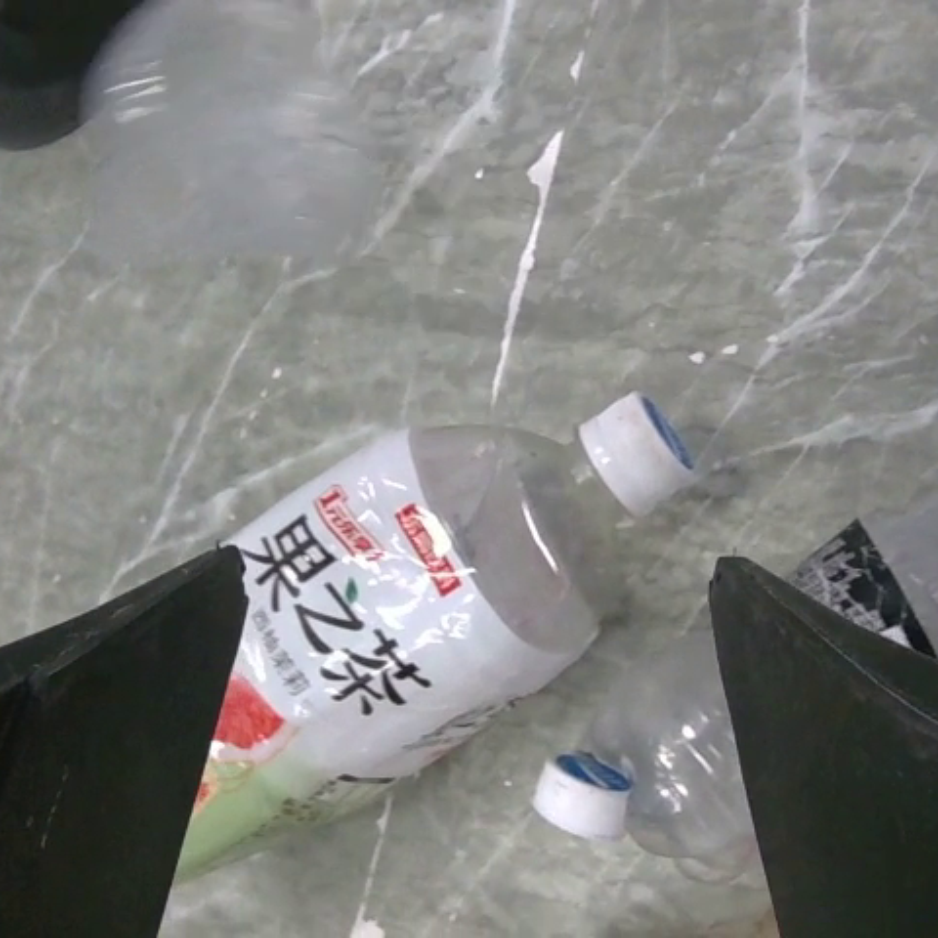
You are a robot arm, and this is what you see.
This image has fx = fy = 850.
<question>Would an arrow drawn from the gripper pointing toward the black printed label near (x=845, y=575) aim to the right or left?
Options: right | left</question>
<answer>right</answer>
<question>From the middle of the image, which direction, right or left, should a sideways sweep go so that it meets the black printed label near (x=845, y=575) on its way to the border?
Options: right | left</question>
<answer>right</answer>
